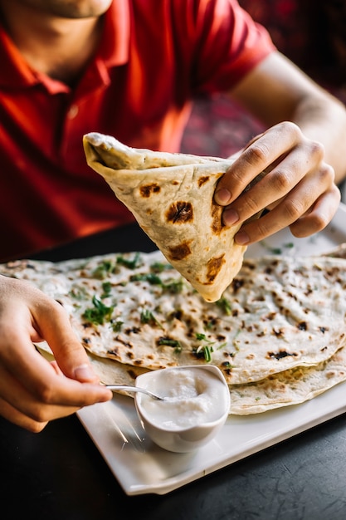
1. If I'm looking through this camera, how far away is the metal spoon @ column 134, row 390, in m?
0.645 m or so.
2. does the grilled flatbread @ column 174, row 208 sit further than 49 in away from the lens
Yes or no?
No
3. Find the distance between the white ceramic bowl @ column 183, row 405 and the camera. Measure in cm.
Maybe 64.1 cm.
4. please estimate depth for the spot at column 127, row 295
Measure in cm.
Its depth is about 78.8 cm.
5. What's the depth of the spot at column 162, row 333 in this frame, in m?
The spot at column 162, row 333 sits about 0.750 m away.
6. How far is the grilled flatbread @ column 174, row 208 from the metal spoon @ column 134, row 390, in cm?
About 14.3 cm apart.
